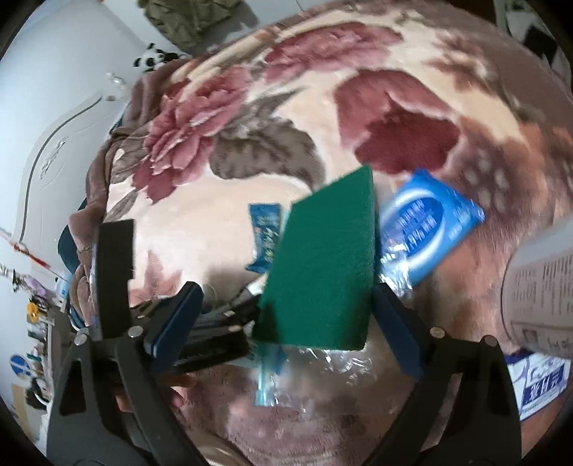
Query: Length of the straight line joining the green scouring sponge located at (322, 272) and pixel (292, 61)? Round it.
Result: 22 inches
